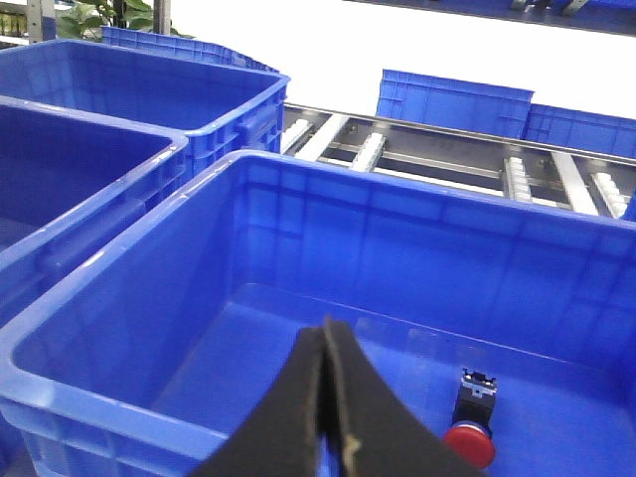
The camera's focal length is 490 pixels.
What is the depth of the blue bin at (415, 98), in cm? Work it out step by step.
Physical size ≈ 32.1 cm
Edges: (379, 92), (526, 115)
Apparent size = √((526 - 379)² + (115 - 92)²) = 149 px
Distance from the camera = focal length · physical size / apparent size = 490 · 32.1 / 149 = 105.6 cm
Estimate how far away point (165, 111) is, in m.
0.77
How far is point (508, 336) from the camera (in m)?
0.47
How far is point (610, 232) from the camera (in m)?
0.40
